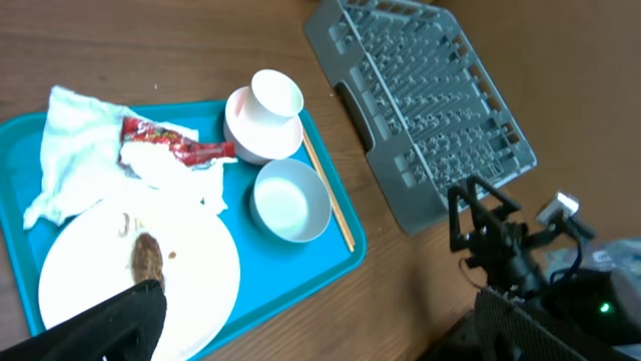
### The white napkin near (83, 173) or the red wrapper: which one is nearer the camera?
white napkin

